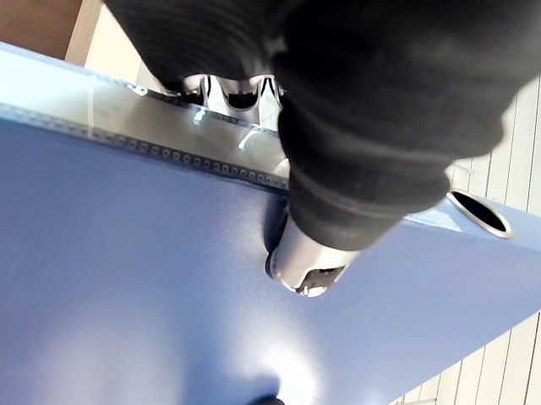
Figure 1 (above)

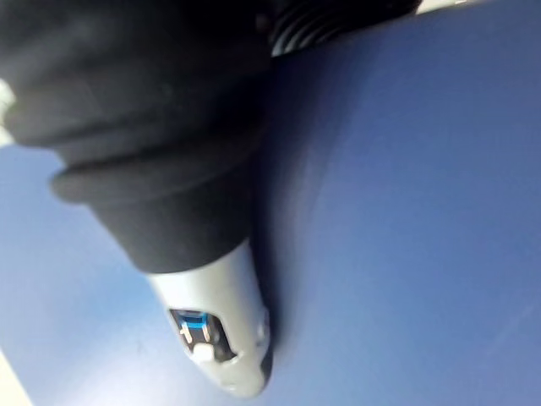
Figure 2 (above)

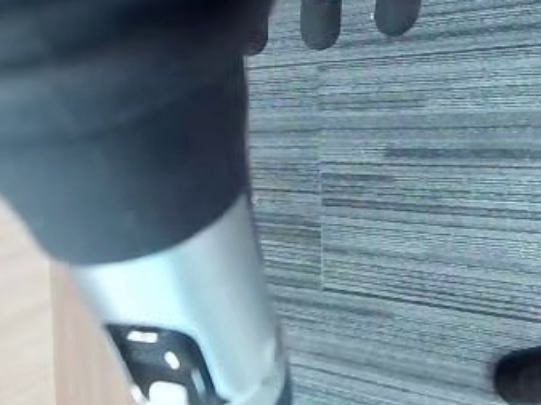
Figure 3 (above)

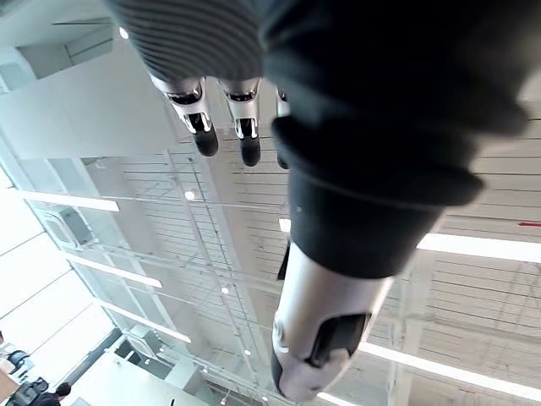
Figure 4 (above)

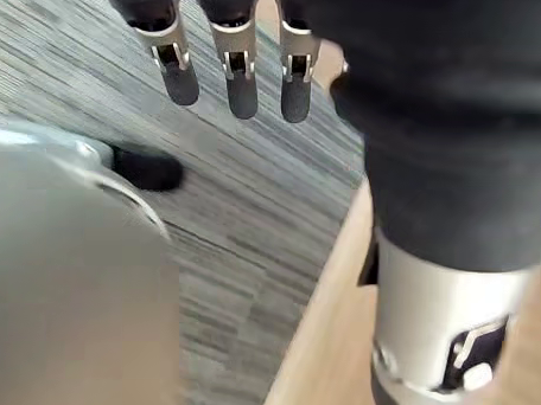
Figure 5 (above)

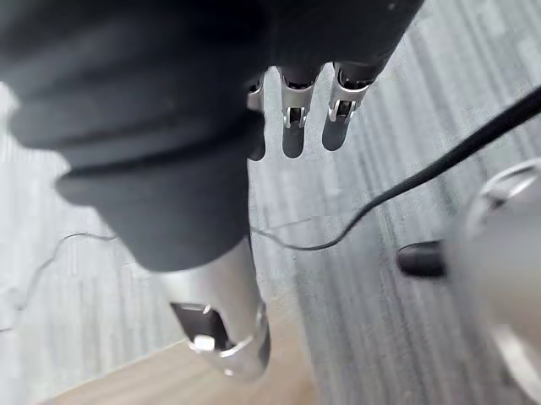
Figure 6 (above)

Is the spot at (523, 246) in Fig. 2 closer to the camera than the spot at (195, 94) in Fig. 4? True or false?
false
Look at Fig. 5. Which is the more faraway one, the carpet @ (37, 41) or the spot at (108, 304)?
carpet @ (37, 41)
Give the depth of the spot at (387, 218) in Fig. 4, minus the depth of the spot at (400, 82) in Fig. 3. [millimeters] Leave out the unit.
-550
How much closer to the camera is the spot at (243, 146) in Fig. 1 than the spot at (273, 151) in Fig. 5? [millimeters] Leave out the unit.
579
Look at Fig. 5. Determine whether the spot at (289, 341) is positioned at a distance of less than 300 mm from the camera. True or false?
false
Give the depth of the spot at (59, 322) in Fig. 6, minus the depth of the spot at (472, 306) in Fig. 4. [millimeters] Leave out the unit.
-810
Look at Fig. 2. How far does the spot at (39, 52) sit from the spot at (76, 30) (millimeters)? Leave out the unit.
13
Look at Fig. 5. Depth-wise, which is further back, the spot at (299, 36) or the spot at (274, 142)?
spot at (274, 142)
